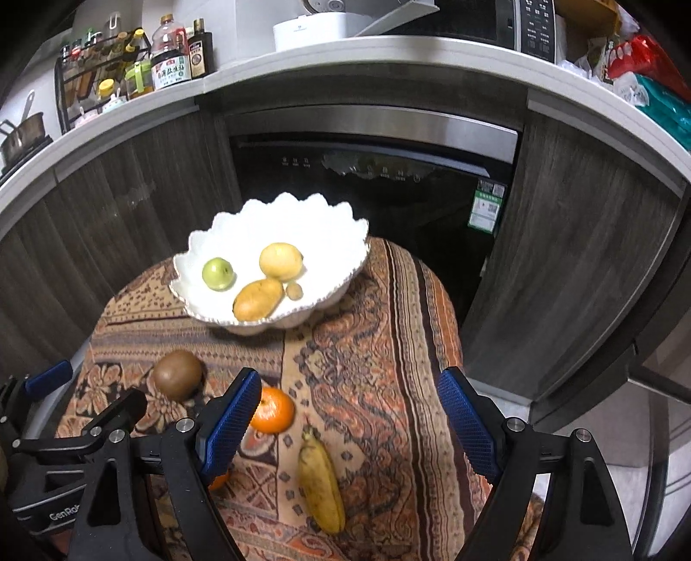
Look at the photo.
The point at (456, 271) is at a depth of 18.7 inches.
Depth-wise, of the built-in oven seen at (372, 173) and the point at (175, 220), the nearer is the built-in oven seen at (372, 173).
The image puts the point at (231, 127) at a depth of 18.8 inches.
The distance from the built-in oven seen at (372, 173) to the point at (175, 220) is 18.0 inches.
In the depth comparison of the point at (308, 473) and the point at (355, 446), the closer one is the point at (308, 473).
